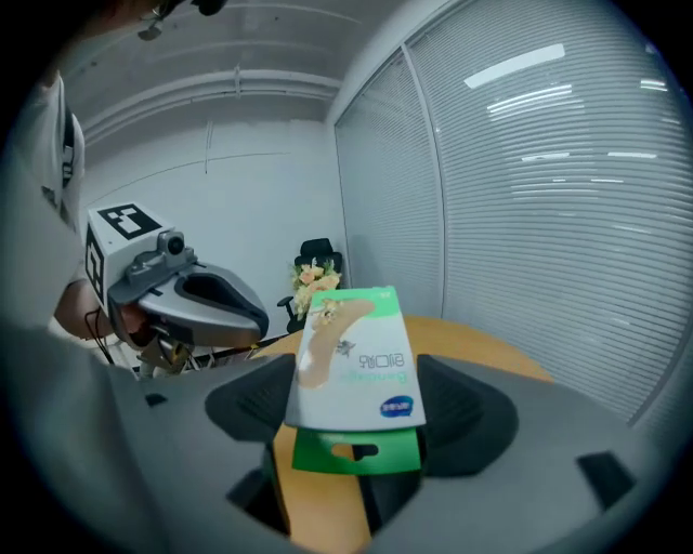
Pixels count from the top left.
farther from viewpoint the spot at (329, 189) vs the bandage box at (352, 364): the spot at (329, 189)
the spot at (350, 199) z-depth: 141.7 centimeters
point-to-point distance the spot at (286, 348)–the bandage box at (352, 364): 60.9 centimeters
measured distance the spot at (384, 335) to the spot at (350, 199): 150.8 centimeters
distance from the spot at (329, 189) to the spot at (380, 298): 189.2 centimeters
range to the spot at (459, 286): 70.8 centimeters
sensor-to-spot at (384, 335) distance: 9.6 centimeters
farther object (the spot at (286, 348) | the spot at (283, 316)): the spot at (283, 316)
